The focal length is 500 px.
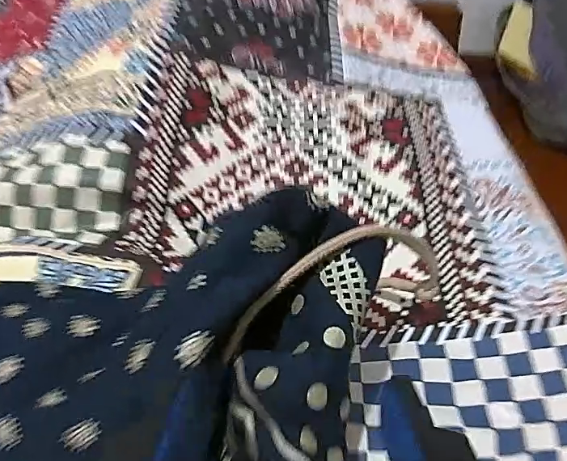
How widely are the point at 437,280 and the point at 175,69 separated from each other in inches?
9.43

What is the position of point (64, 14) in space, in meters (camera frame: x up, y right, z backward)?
(0.231, -0.228, -0.454)

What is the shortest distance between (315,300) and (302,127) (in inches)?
8.49

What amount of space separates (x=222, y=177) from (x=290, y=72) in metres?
0.121

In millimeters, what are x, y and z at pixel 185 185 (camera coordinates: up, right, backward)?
(30, -64, -325)

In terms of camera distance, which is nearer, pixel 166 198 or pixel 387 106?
pixel 166 198

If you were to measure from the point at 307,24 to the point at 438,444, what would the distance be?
1.360ft

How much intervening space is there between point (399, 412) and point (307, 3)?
0.434 meters

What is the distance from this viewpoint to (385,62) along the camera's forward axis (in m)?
0.427

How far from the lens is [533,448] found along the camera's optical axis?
0.184 metres

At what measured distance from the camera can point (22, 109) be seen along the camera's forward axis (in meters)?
0.362

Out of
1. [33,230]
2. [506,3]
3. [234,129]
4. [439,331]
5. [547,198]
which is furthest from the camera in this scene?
[506,3]

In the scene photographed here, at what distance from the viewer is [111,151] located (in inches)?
12.32

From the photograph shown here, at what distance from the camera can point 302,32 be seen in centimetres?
42.5

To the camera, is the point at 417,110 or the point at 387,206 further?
the point at 417,110

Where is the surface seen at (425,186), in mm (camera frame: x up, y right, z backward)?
(31, 98, -336)

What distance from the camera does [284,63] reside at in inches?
15.69

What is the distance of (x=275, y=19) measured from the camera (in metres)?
0.422

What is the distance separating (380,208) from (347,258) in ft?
0.467

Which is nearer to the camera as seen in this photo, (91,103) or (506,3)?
(91,103)

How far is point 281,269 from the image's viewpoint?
0.178m

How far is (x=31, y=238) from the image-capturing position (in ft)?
0.946

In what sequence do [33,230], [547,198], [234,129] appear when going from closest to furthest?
[33,230] < [234,129] < [547,198]
